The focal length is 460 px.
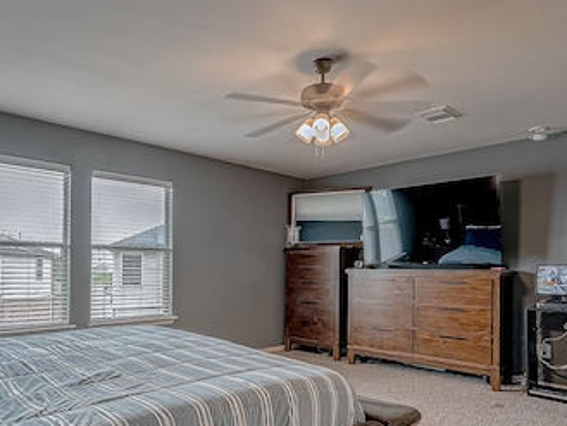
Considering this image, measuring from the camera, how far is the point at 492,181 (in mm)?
4539

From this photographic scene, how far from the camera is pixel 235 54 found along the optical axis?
2.79m

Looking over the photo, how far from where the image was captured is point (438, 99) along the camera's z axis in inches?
141

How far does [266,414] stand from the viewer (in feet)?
5.47

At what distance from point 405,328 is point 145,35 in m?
3.78

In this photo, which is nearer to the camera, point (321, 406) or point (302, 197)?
point (321, 406)

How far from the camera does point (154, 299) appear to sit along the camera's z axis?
4.74 meters

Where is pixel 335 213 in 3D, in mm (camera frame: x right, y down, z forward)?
(646, 31, 5993)

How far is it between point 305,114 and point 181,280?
7.49 feet

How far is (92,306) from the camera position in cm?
418

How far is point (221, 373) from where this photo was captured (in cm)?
191

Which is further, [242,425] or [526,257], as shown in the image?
[526,257]

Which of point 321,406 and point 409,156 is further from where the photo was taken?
point 409,156

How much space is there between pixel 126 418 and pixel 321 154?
4.21m

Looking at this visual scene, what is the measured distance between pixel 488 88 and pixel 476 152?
182 centimetres

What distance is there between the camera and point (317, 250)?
582cm

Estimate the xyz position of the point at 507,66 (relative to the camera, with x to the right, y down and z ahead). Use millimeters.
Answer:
(1371, -882, 3047)

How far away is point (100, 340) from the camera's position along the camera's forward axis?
260 cm

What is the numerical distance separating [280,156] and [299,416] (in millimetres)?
3808

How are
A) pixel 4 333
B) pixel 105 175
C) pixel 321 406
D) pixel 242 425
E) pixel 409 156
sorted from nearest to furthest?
pixel 242 425, pixel 321 406, pixel 4 333, pixel 105 175, pixel 409 156

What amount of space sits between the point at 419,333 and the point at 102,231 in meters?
3.38

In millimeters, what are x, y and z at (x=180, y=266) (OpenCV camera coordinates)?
(-1144, 602, 4932)

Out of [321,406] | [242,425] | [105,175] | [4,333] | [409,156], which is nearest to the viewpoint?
[242,425]
